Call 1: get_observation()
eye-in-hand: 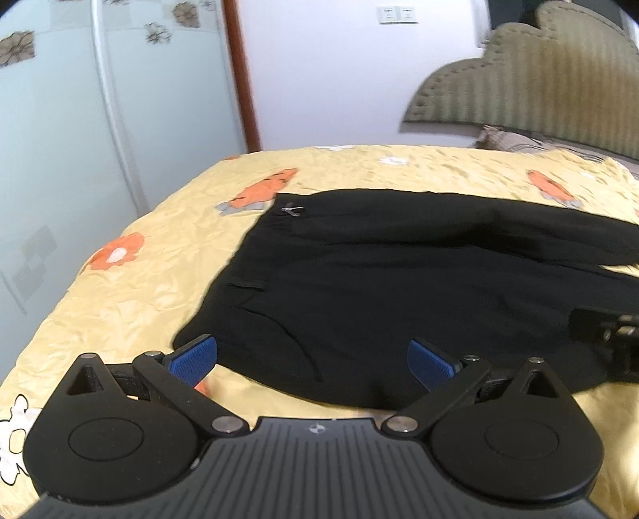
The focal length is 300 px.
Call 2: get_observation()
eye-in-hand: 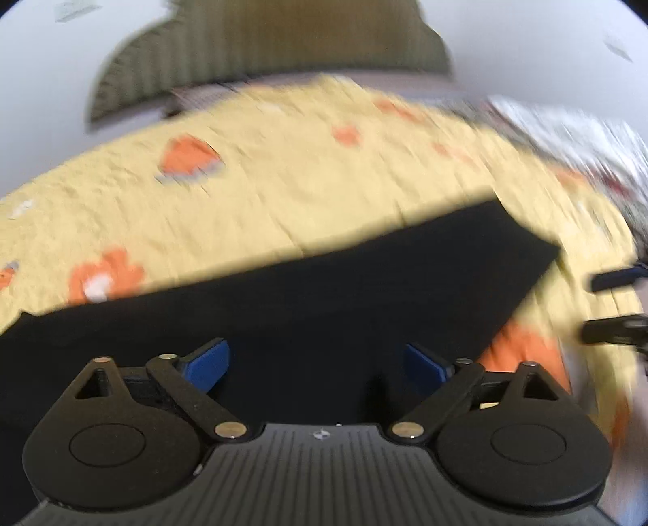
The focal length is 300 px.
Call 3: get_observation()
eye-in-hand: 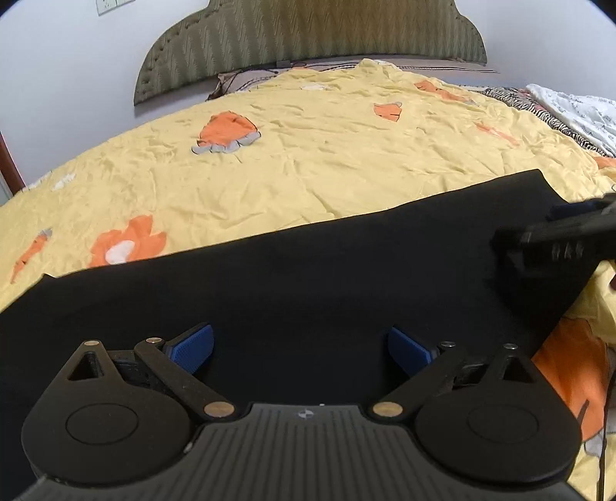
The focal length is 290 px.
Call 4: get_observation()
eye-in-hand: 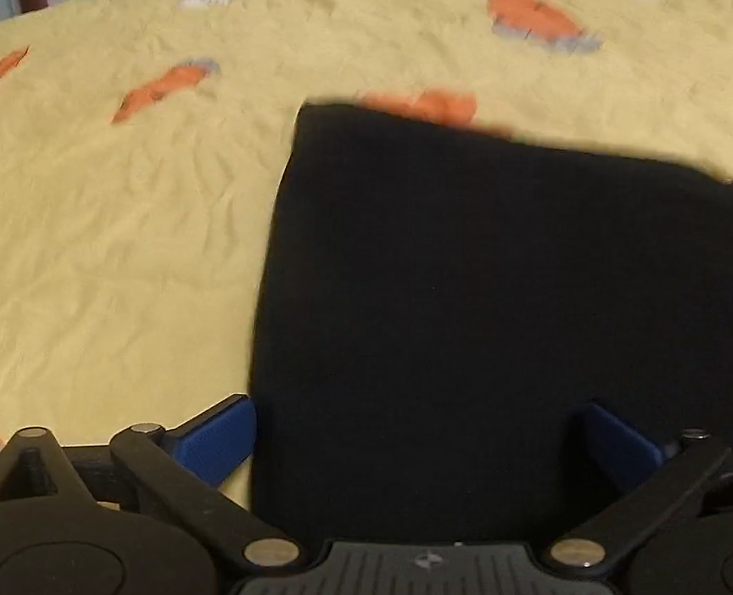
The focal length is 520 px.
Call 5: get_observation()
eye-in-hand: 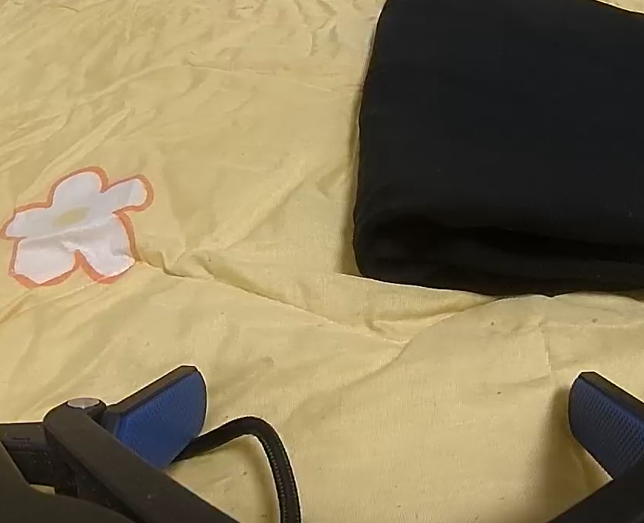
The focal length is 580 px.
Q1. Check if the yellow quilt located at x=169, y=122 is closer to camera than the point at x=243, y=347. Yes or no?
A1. No

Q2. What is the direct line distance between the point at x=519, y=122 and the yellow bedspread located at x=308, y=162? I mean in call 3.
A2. 47.9 centimetres

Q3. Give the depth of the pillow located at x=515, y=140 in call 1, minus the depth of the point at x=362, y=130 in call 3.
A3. 49.7 centimetres

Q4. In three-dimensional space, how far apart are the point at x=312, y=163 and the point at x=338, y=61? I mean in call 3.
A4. 110.7 centimetres

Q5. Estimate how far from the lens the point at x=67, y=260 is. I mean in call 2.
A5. 23.6 centimetres

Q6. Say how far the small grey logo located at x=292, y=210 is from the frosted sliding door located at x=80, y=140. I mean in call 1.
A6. 58.4 centimetres

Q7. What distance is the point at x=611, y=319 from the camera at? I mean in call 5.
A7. 15.2 centimetres

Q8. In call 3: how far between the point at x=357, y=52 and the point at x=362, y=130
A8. 112.0 centimetres

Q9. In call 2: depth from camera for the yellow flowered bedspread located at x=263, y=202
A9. 30.4 centimetres

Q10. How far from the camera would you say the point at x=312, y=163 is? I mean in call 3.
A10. 28.3 centimetres

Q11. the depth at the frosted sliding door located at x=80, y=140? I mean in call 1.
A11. 49.3 centimetres

